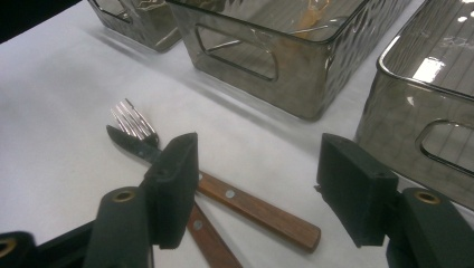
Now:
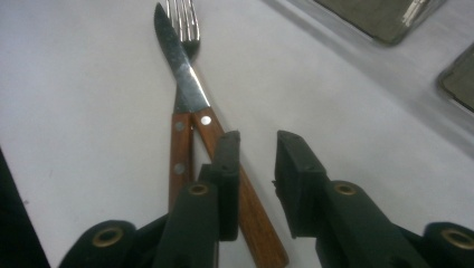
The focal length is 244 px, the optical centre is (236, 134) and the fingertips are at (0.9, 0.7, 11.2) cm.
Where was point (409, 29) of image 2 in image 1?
[323, 107]
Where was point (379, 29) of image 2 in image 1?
[302, 110]
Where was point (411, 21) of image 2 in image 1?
[323, 101]
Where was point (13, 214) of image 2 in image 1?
out of view
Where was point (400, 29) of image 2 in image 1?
[317, 108]
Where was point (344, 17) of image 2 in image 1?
[274, 104]
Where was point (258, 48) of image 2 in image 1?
[208, 136]
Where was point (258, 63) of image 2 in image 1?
[209, 149]
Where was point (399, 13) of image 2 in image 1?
[315, 96]
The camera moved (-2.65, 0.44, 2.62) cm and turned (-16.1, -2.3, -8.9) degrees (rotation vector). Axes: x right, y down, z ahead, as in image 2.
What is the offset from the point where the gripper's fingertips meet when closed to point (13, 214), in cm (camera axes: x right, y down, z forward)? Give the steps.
Same point in image 1: out of view, so can't triangulate
Estimated depth ≈ 15.3 cm
Right of the camera = (x − centre x) × depth ÷ focal length = (13 − 236) × 15.3 ÷ 244 = -14.0 cm
Down from the camera = (y − centre y) × depth ÷ focal length = (214 − 134) × 15.3 ÷ 244 = 5.0 cm
Offset = (right, down, depth) − fingertips = (-14.0, 5.0, 15.3) − (0.9, 0.7, 11.2) = (-14.9, 4.3, 4.1) cm
Would closing now pinch that exact spot? no
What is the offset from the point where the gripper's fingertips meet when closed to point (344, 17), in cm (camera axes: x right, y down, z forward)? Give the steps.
Same point in image 1: (274, 104)
Lens distortion: small
With the camera's turn undone = (274, 104) rotated by (16.1, 2.3, 8.9) degrees = (298, 37)
Shift in x = 298 − 344 = -46 px
Pixels from centre = 298 − 236 = 62 px
Depth = (focal length × move right − pixels from centre × move ahead) ÷ shift = (244 × (-2.65) − 62 × 2.62) ÷ (-46) = (-646.6 − 162.44) ÷ (-46) = -809.04 ÷ (-46) = 17.6 cm
Right of the camera = (x − centre x) × depth ÷ focal length = (344 − 236) × 17.6 ÷ 244 = 7.8 cm
Down from the camera = (y − centre y) × depth ÷ focal length = (17 − 134) × 17.6 ÷ 244 = -8.4 cm
Offset = (right, down, depth) − fingertips = (7.8, -8.4, 17.6) − (0.9, 0.7, 11.2) = (6.9, -9.1, 6.4) cm
Would closing now pinch that exact spot? no
